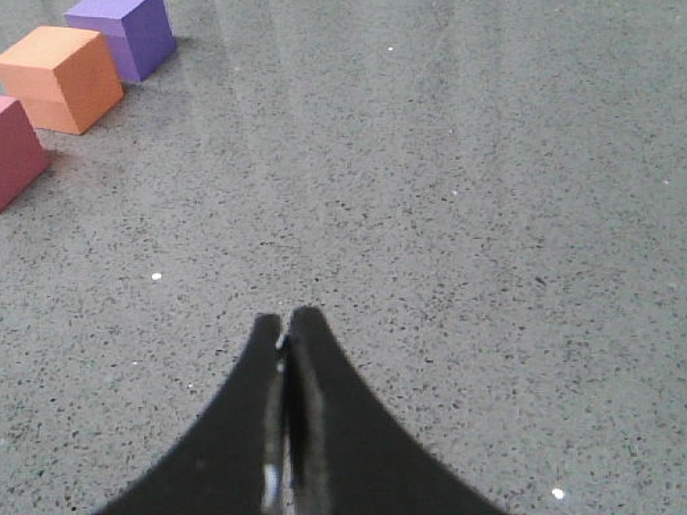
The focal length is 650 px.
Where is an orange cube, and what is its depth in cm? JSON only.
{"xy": [60, 71], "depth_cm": 48.2}
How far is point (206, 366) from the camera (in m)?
0.329
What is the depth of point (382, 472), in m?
0.068
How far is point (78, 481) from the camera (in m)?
0.292
